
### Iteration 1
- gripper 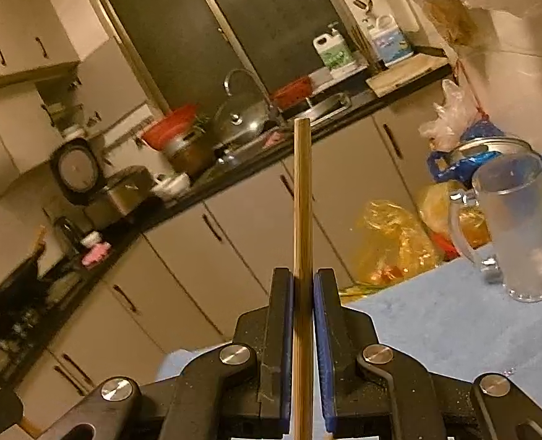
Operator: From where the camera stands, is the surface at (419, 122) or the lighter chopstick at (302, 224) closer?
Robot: lighter chopstick at (302, 224)
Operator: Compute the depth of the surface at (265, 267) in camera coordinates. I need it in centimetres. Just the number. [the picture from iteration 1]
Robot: 162.6

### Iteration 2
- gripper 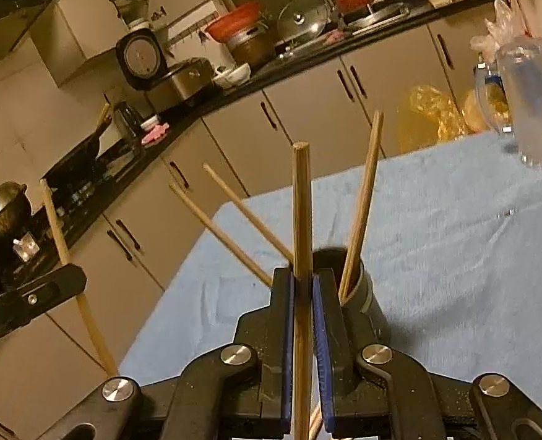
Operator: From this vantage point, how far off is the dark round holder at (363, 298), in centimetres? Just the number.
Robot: 28.6
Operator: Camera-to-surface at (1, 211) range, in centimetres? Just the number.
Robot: 103.0
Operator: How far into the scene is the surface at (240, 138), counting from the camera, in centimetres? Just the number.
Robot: 174.2
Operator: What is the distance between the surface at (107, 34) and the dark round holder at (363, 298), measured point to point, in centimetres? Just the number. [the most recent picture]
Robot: 184.2
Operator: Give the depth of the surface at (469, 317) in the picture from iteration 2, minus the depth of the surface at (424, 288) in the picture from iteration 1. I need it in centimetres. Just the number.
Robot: -16.3

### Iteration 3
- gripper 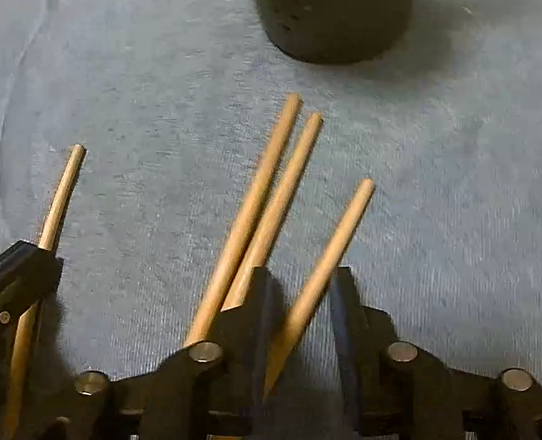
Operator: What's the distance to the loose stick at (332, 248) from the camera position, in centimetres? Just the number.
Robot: 13.0
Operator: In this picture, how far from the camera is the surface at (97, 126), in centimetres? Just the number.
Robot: 17.0
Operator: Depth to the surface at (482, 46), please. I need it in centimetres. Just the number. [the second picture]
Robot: 99.9
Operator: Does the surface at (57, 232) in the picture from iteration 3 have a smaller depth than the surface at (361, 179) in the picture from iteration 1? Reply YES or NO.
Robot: YES.

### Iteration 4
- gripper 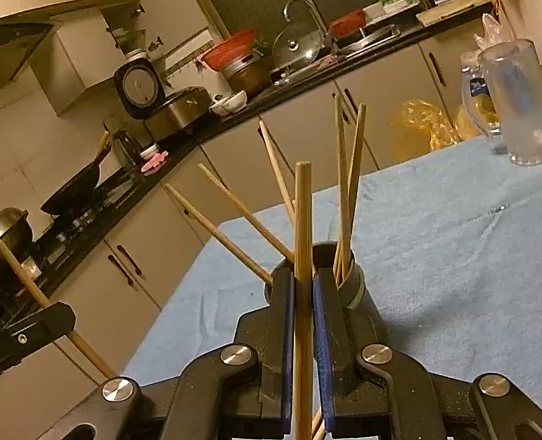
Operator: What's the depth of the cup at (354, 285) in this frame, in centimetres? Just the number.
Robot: 29.0
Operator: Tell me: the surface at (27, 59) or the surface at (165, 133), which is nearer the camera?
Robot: surface at (27, 59)
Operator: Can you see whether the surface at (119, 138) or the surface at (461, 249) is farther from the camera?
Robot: surface at (119, 138)
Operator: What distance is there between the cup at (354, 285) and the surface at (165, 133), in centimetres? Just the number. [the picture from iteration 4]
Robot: 165.8

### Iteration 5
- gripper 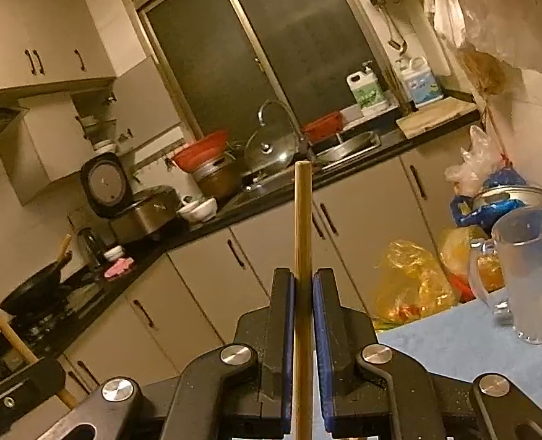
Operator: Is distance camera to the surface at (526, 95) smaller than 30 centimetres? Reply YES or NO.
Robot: NO.
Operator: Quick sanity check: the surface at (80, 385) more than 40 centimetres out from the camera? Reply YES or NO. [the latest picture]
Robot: YES.

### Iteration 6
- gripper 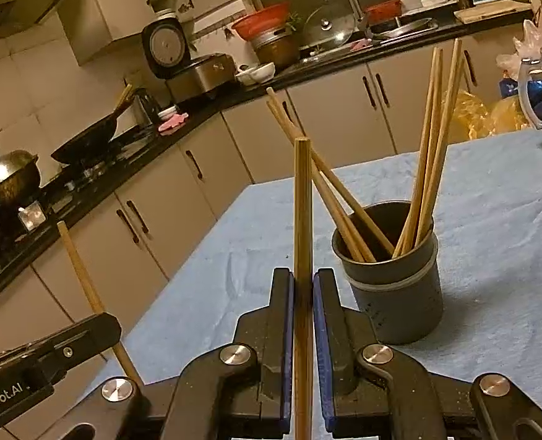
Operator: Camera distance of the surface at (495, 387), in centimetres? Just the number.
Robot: 6.4
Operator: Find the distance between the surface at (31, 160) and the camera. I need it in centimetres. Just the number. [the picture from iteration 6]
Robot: 110.5
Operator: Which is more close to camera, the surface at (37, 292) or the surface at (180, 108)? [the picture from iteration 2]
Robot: surface at (37, 292)
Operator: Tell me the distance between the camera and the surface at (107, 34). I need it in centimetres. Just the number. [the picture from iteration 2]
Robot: 158.7
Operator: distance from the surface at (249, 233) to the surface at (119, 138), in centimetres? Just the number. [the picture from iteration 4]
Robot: 150.8
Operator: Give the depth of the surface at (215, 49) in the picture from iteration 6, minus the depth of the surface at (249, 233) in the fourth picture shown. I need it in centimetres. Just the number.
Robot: 141.2
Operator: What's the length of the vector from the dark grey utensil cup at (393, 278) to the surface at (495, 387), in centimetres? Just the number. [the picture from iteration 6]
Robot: 20.3
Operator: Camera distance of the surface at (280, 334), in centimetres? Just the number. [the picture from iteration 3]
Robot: 12.6
